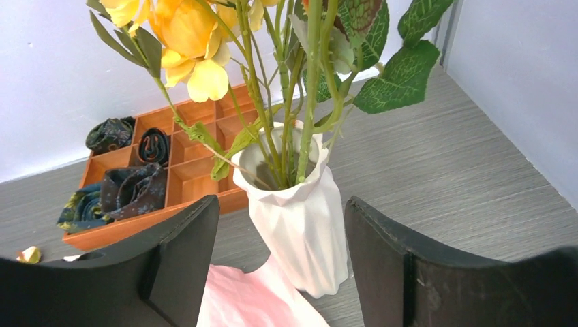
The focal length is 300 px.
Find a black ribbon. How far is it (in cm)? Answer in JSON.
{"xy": [155, 143], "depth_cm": 51.0}
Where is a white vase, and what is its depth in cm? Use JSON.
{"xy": [296, 214], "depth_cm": 21.1}
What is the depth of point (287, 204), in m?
0.202
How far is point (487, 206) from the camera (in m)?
0.395
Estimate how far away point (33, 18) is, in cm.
44.4
